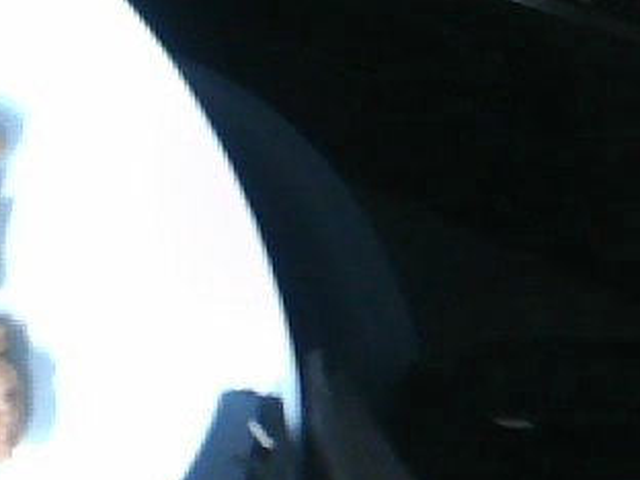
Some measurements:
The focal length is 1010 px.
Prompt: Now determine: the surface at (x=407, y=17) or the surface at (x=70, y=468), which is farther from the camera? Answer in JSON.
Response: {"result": "surface at (x=407, y=17)"}

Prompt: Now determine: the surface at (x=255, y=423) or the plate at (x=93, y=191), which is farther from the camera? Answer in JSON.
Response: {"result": "plate at (x=93, y=191)"}

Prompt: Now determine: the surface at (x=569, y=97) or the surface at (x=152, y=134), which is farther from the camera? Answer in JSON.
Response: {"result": "surface at (x=569, y=97)"}

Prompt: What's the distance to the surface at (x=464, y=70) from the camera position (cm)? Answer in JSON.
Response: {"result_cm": 17.1}

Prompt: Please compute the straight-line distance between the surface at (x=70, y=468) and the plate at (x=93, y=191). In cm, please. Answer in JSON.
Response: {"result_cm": 3.8}

